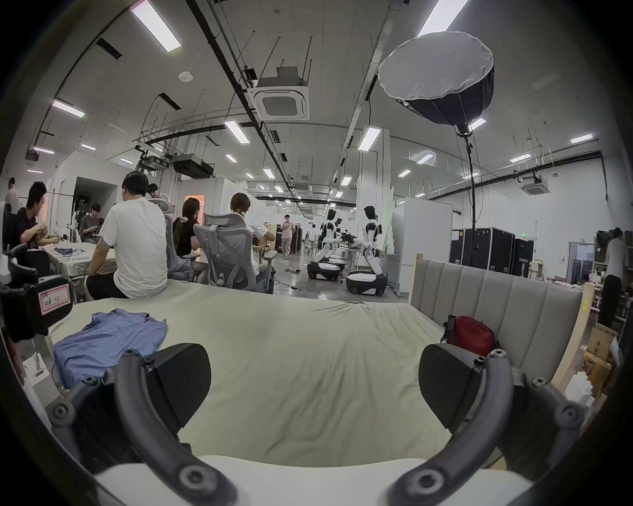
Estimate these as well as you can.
The nearer to the camera, of pixel (330,163) and pixel (409,130), is pixel (409,130).
In this image, the depth of pixel (213,280) is roughly 1.42 metres.
The distance from the camera to pixel (245,293) is 1.21 metres.
The distance from pixel (281,373) to pixel (398,169) is 8.18 metres.
The nearer to the camera, of pixel (398,169) and pixel (396,344), is pixel (396,344).
From where the picture was taken, pixel (281,373) is about 0.50 metres away.
